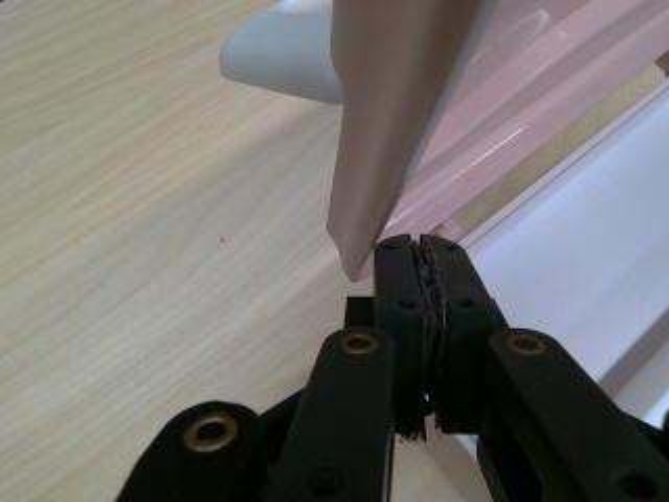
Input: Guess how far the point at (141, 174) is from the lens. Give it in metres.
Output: It's about 0.30 metres away.
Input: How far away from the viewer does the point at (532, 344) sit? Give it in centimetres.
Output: Around 7 centimetres.
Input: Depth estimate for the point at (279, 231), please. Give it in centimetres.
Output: Its depth is about 29 centimetres.
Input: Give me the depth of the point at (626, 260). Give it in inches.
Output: That's 7 inches.
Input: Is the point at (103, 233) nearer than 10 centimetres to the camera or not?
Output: No
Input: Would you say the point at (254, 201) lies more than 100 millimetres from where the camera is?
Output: Yes
